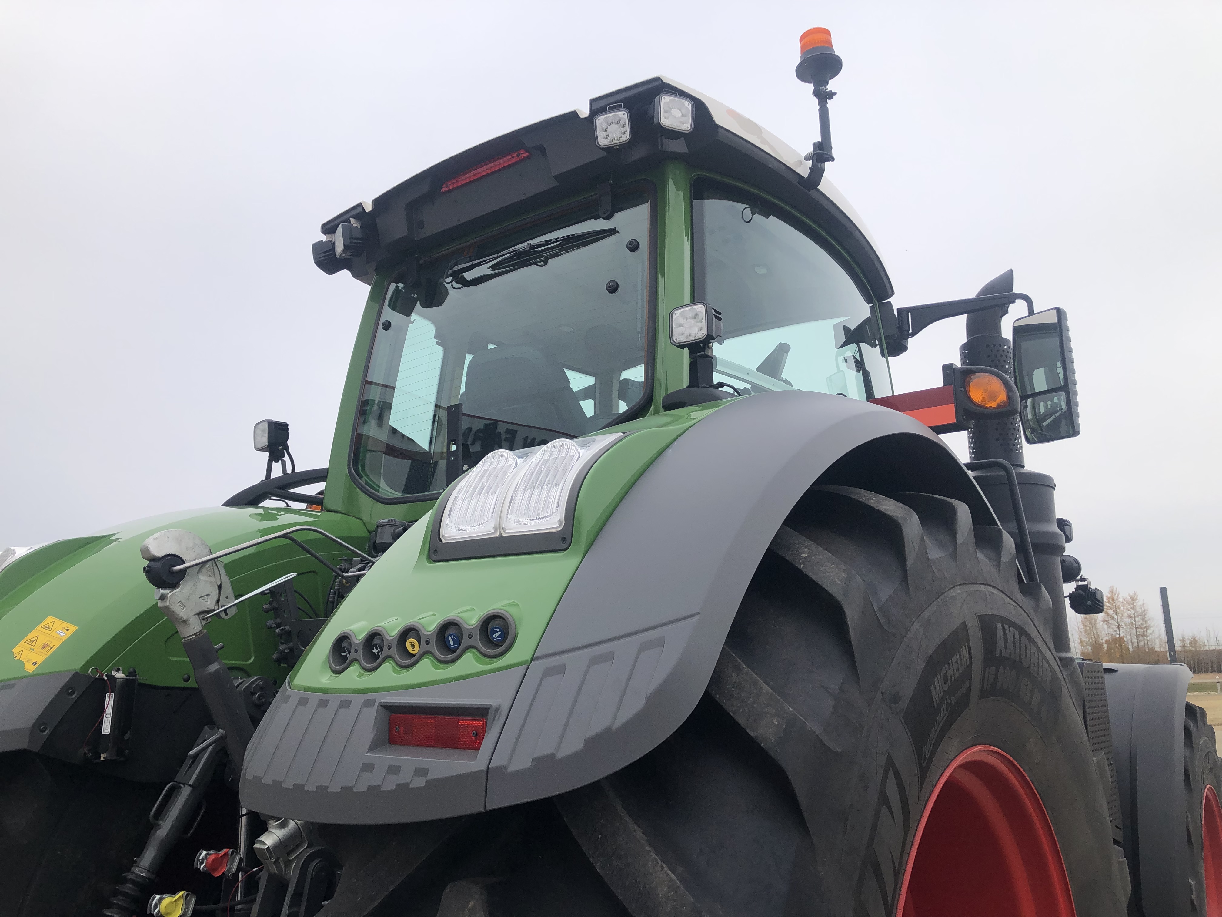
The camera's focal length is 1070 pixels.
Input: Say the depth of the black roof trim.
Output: Roughly 11.2 feet from the viewpoint.
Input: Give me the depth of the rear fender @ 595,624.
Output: 6.6 feet.
